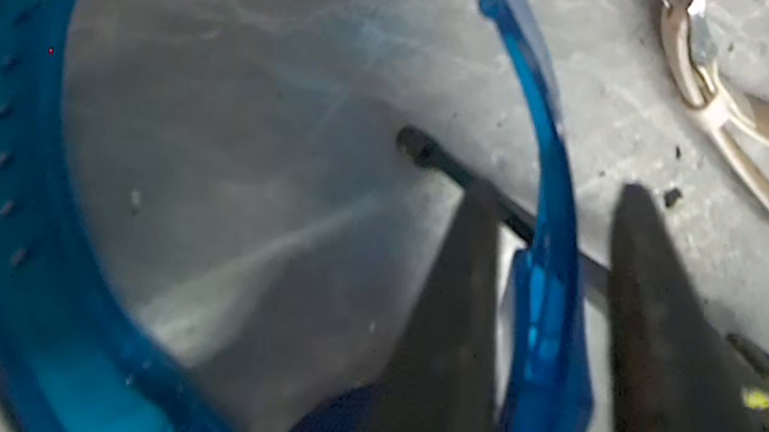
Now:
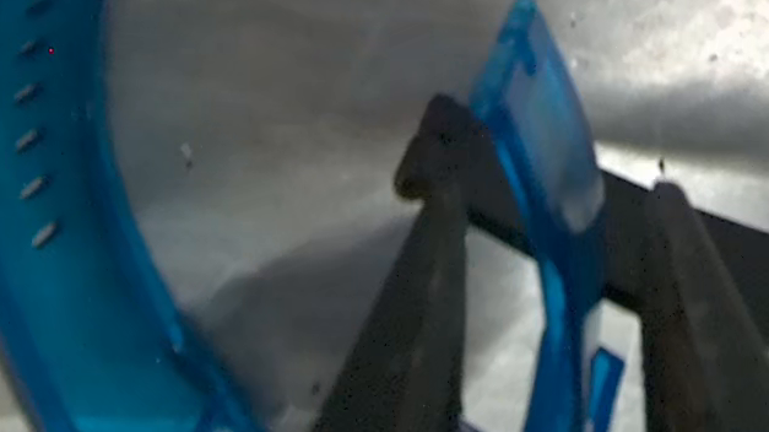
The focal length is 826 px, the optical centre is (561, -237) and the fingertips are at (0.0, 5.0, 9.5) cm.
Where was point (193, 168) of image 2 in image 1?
[137, 216]
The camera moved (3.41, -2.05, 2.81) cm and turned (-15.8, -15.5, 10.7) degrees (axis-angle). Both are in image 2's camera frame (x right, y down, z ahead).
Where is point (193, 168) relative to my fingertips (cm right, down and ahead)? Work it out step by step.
Same point in image 1: (137, 216)
Lens distortion: small
Corrected for the turn = (137, 216) rotated by (15.8, 15.5, -10.7) degrees = (472, -32)
Parallax in x = 472 - 193 = 279 px
Pixels from centre = 472 - 561 = -89 px
Depth = (focal length × move right - pixels from centre × move ahead) / parallax = (826 × 3.41 - (-89) × 2.81) / 279 = (2816.66 - (-250.09)) / 279 = 3066.75 / 279 = 11.0 cm
Right of the camera ≈ -4.9 cm
Down from the camera ≈ 5.1 cm
Offset = (right, down, depth) - fingertips = (-4.9, 5.1, 11.0) - (0.0, 5.0, 9.5) = (-4.9, 0.1, 1.5) cm
If I closed now, would that point be between the fingertips? maybe
